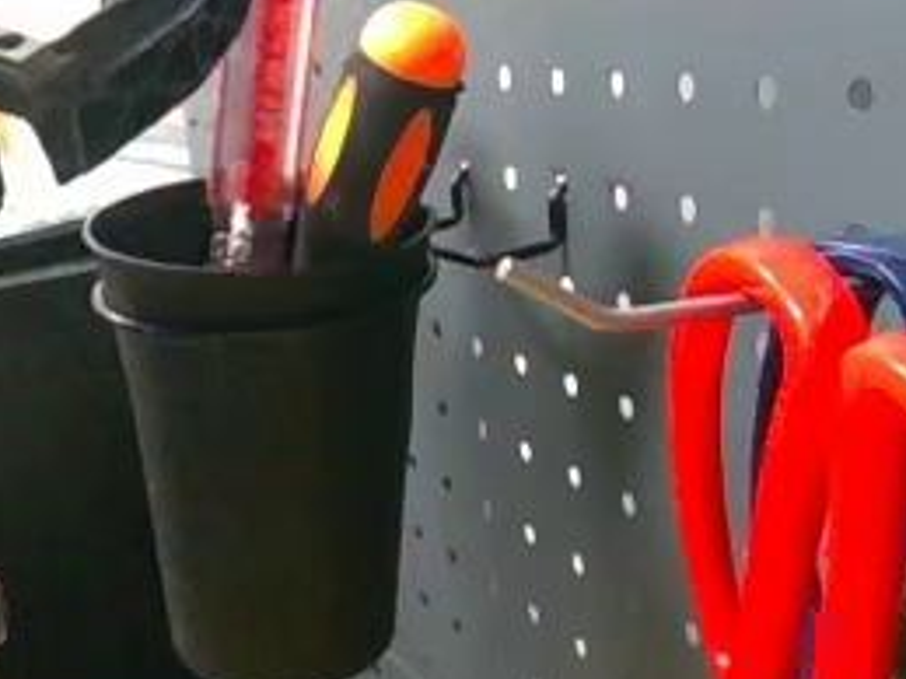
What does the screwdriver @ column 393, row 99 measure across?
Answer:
That'd be about 0.9 inches.
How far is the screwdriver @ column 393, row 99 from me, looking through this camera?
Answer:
Somewhere near 10.5 inches.
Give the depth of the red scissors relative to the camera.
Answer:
Estimated at 7.1 inches.
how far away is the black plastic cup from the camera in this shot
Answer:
Close to 11.7 inches.
